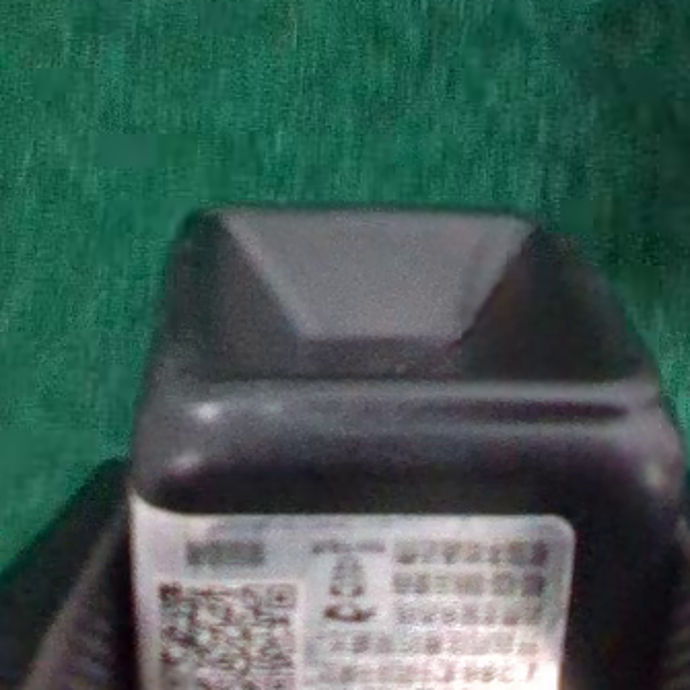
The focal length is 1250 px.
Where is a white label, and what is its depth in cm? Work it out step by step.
Pixel: (277, 618)
Opposite edges: (136, 611), (565, 611)
Apparent span = 565 - 136 = 429 px
Physical span ≈ 3.1 cm
Depth = focal length * physical span / apparent span = 1250 * 3.1 / 429 = 9.0 cm
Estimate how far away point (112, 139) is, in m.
0.261
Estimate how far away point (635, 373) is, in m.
0.093
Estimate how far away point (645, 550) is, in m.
0.091
